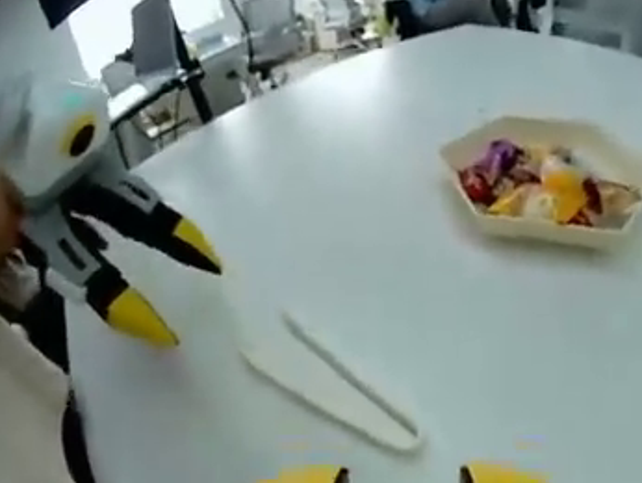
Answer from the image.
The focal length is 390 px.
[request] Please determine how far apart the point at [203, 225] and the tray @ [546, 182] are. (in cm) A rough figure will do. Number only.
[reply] 36
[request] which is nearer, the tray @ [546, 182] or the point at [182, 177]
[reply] tray @ [546, 182]
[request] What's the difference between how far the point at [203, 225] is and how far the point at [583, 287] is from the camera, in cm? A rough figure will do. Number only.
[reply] 22
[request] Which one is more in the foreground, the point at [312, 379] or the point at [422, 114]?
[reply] point at [312, 379]
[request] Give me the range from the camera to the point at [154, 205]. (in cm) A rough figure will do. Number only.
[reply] 26
